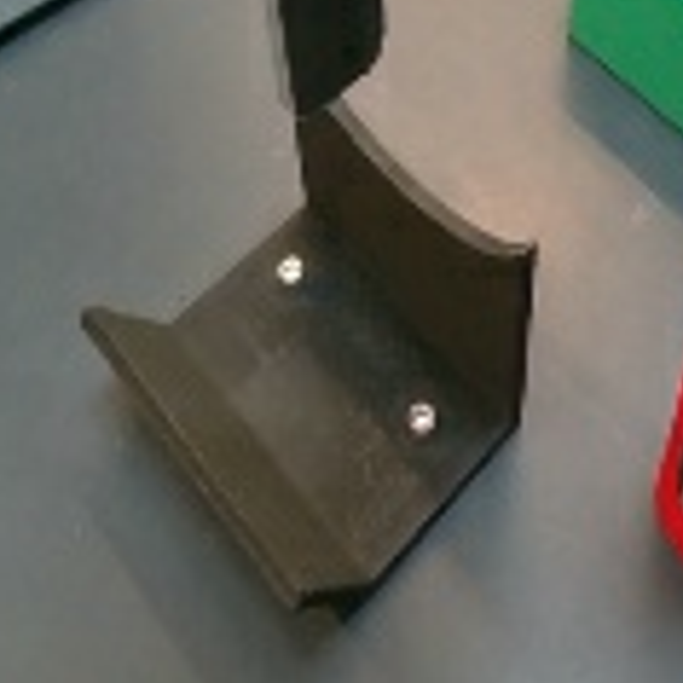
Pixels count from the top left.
- Depth-wise, how much farther is the spot at pixel x=193, y=188 than the spot at pixel x=460, y=454 in cm? Number only.
= 8.7
- Check the photo: how much farther is the spot at pixel x=465, y=95 than the spot at pixel x=367, y=651 in cm? Number only.
= 12.5
- Is the gap between the camera and the spot at pixel x=419, y=217 smaller than 70 centimeters? (Y/N)
= Y
- Kindly provide the distance between the spot at pixel x=465, y=95 and the spot at pixel x=367, y=651. Report lengths in cm. Number only.
= 21.3
- Let me know the depth of the spot at pixel x=674, y=222. Report lengths in cm. Number only.
= 37.8
